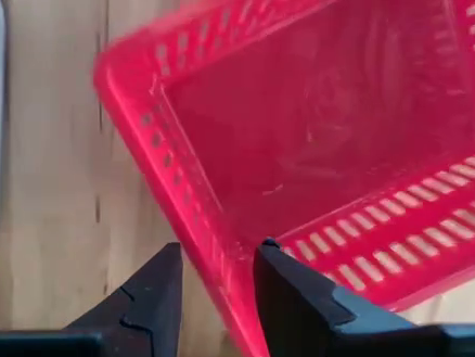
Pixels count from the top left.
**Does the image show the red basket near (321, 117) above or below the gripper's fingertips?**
The red basket near (321, 117) appears above the gripper's fingertips in the image.

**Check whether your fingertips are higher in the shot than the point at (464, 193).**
No.

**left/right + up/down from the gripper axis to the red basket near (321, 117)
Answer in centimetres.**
You'd move 4.8 centimetres to the right and 3.4 centimetres up.

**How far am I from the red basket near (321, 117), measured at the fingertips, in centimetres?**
Around 8.4 centimetres, I'd say.

